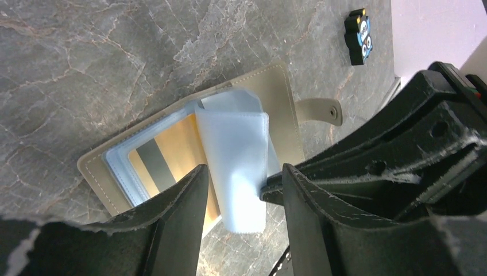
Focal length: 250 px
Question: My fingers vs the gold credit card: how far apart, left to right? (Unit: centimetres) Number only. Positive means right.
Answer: -4.8

